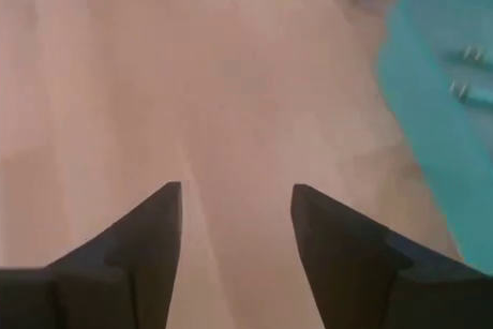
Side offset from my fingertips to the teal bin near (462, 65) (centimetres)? Right: 16.7 centimeters.
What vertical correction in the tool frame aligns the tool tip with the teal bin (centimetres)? Up: 2.8 centimeters.
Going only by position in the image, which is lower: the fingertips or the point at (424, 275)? The point at (424, 275).
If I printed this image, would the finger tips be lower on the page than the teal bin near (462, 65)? Yes.
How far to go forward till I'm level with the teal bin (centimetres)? Roughly 14.8 centimeters.
